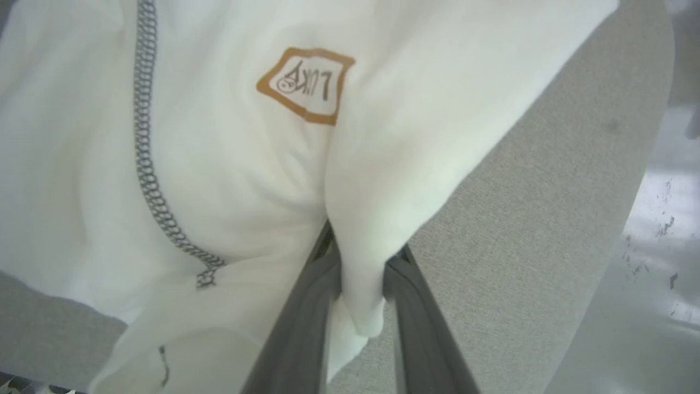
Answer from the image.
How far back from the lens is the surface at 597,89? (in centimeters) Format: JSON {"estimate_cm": 18.4}
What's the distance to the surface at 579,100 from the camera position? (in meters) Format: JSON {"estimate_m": 0.178}
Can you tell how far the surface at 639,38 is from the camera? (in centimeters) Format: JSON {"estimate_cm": 19.6}
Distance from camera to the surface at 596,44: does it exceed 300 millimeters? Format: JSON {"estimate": false}
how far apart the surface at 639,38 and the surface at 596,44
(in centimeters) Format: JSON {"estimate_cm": 5.8}
